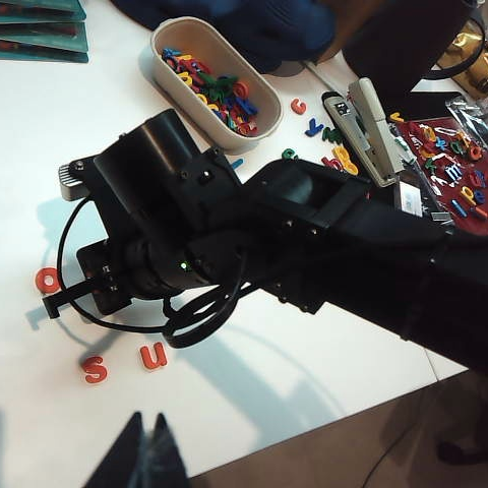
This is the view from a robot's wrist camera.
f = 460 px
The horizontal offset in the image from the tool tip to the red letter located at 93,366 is 3.3 in left.
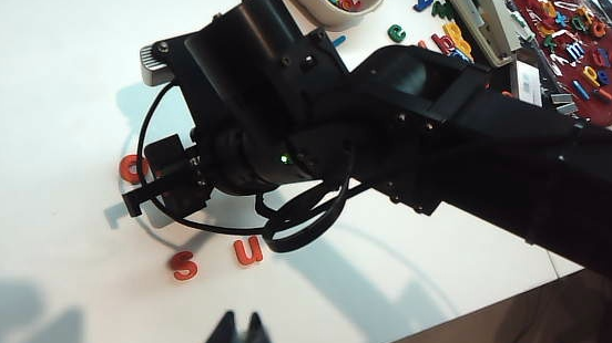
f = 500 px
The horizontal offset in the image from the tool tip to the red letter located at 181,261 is 3.3 in left.
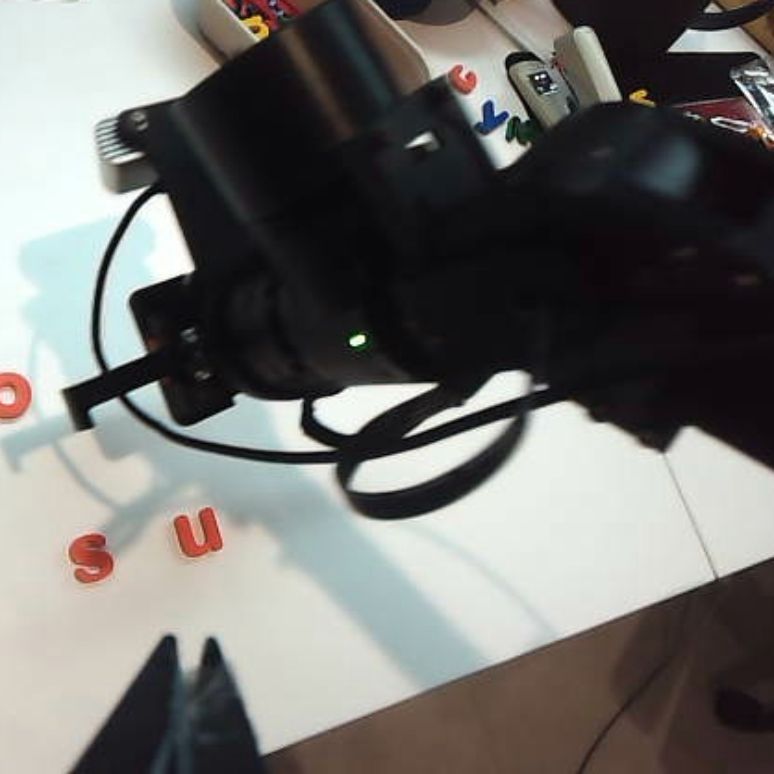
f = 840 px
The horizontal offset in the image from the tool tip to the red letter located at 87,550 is 3.4 in left.
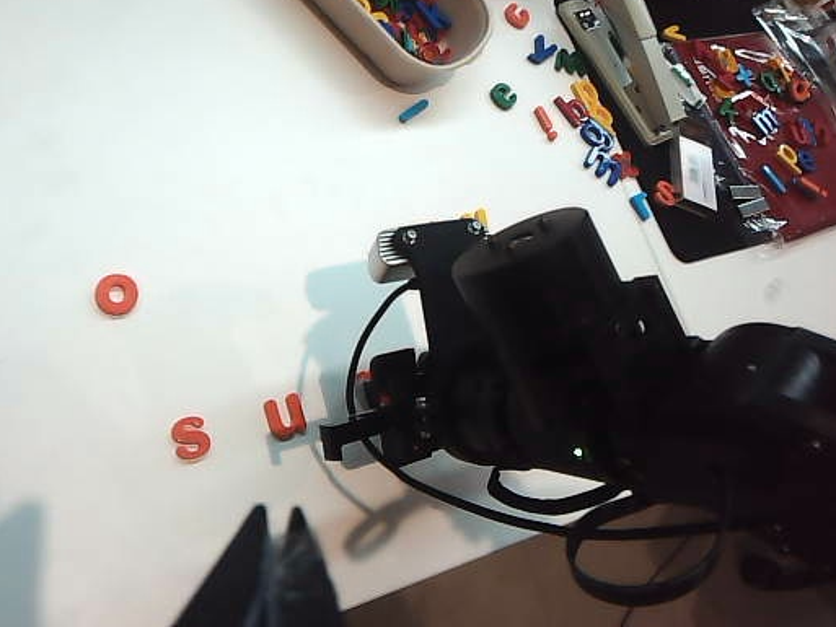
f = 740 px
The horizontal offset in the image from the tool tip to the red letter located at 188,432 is 3.4 in left.
